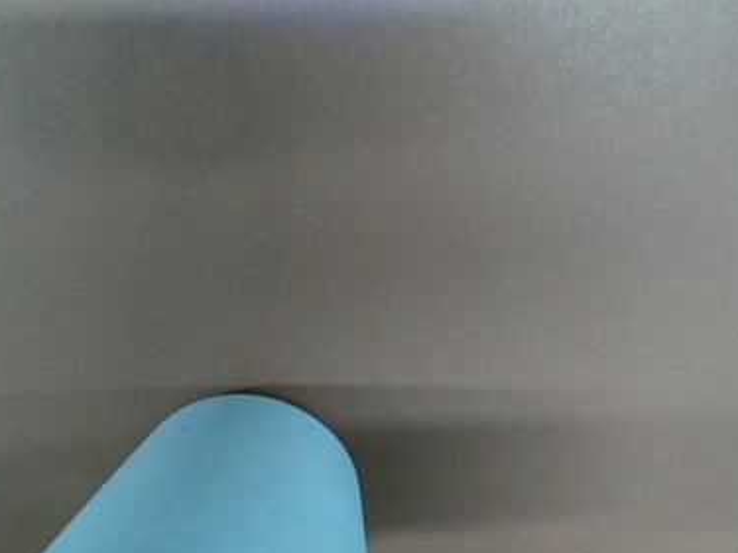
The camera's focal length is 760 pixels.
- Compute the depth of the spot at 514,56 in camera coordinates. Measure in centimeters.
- About 16.0 cm.
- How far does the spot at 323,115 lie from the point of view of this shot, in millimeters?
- Depth: 166 mm.
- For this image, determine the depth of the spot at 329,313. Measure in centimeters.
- 17.9 cm.
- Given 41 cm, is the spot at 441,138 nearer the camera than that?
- Yes
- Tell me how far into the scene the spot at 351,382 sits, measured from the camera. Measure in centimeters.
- Somewhere near 18.5 cm.
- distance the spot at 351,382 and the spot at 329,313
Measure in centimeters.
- About 1.8 cm apart.
